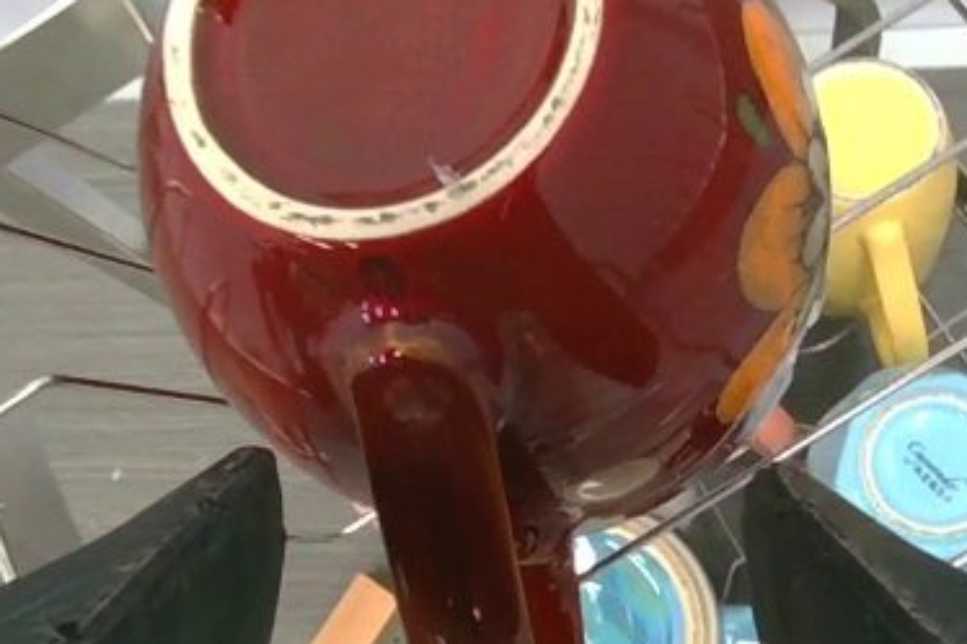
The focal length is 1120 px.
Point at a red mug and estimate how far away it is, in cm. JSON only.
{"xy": [487, 159], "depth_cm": 11.8}
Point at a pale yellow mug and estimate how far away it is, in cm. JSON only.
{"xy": [885, 120], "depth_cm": 39.1}
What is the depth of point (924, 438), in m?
0.36
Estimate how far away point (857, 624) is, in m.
0.10
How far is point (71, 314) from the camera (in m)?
0.61
